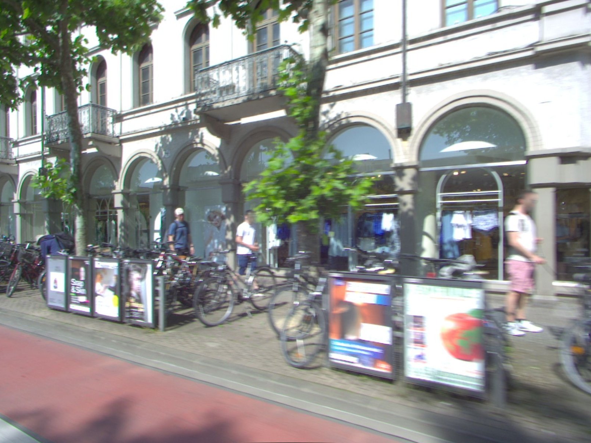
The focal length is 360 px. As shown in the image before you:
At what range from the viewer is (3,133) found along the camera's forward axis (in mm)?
17614

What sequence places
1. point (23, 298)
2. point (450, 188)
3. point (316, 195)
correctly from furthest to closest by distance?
point (450, 188) > point (23, 298) > point (316, 195)

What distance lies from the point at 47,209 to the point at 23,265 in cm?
854

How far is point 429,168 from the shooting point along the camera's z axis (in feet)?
25.9

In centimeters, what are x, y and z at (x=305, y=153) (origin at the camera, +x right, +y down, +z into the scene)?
(14, -91, 506)

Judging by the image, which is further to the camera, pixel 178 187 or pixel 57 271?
pixel 178 187

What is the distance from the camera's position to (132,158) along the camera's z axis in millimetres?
12542

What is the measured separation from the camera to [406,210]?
314 inches

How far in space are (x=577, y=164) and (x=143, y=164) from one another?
40.4 feet

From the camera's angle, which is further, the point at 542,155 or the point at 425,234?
the point at 425,234

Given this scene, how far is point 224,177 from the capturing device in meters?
10.4

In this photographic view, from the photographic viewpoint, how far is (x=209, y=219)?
1229 cm

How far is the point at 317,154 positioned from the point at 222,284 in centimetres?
236

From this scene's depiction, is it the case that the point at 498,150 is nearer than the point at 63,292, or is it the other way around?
the point at 63,292

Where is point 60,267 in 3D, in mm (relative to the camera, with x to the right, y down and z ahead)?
(-4227, 796, 6430)

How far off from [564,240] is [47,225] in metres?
18.3

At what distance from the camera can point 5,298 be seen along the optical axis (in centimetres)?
760

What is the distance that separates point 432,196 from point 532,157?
268cm

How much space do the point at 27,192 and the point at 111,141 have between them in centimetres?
758

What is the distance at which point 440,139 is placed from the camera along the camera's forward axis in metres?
8.21

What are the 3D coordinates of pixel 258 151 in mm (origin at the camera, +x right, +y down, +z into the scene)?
(-1083, -1960, 10626)

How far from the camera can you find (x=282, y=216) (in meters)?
4.91

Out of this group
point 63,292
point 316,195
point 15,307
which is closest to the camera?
point 316,195
